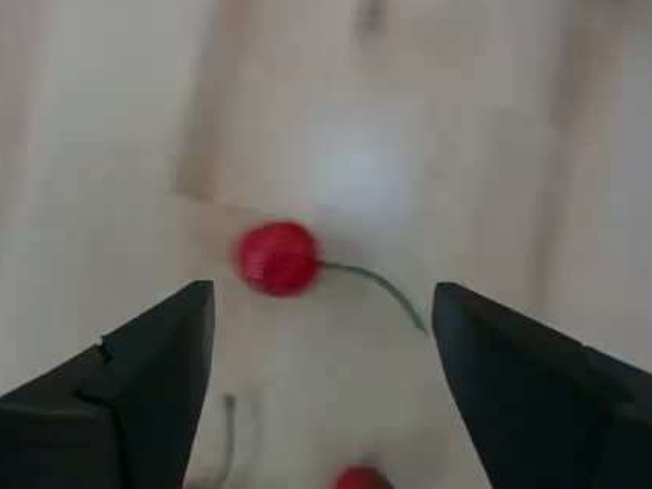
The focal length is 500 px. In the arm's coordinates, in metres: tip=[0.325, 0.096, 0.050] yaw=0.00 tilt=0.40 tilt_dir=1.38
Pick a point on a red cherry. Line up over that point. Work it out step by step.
Red cherry: at (281, 256)
Going straight down, the gripper lands at: (308, 289)
Offset right in the image ≈ -0.007 m
Offset up in the image ≈ 0.010 m
Image right, in the arm's axes = (cos(yaw), sin(yaw)) = (cos(0.00), sin(0.00)) = (1.000, 0.000)
Image up, in the arm's axes = (-sin(yaw), cos(yaw)) = (0.000, 1.000)
Move = offset right * image right + offset up * image up = -0.007 * (1.000, 0.000) + 0.010 * (0.000, 1.000) = (-0.007, 0.010) m
New position = tip + move = (0.325, 0.096) + (-0.007, 0.010) = (0.318, 0.106) m
Length of the move = sqrt((-0.007)^2 + 0.010^2) = 0.012 m
Lined up already (within 0.02 m)? 0.012 < 0.02, so yes
